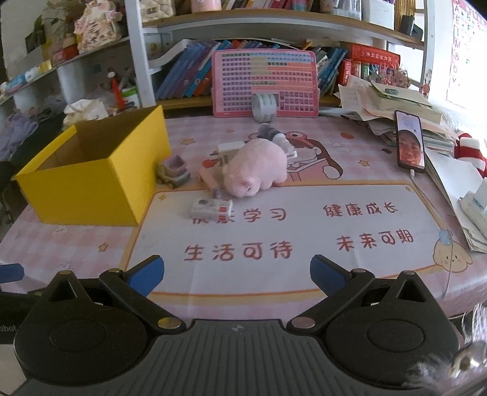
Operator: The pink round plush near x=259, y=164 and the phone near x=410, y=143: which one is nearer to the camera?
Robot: pink round plush
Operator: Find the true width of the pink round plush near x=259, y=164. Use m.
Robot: 0.072
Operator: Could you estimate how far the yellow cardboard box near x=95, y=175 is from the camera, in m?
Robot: 0.258
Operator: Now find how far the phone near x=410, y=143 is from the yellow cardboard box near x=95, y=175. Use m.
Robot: 0.606
